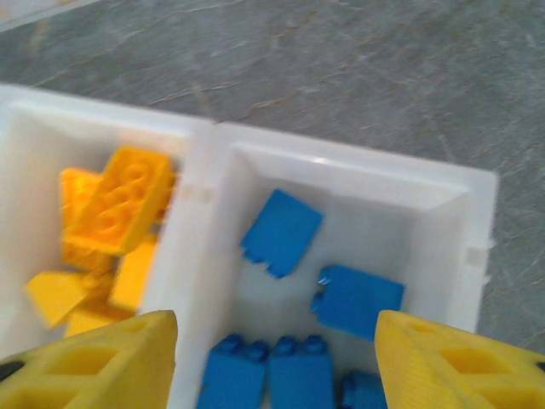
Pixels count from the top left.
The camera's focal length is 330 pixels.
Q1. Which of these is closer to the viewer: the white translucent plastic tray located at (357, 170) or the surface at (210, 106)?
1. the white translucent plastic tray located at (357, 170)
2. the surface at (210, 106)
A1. 1. the white translucent plastic tray located at (357, 170)

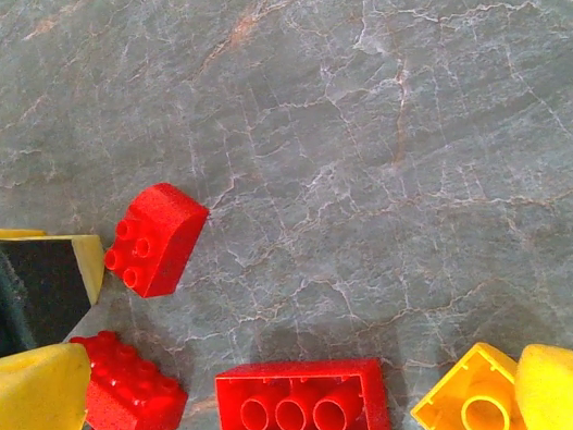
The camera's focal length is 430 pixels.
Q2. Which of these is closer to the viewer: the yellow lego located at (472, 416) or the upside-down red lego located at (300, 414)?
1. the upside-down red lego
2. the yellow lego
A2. 2. the yellow lego

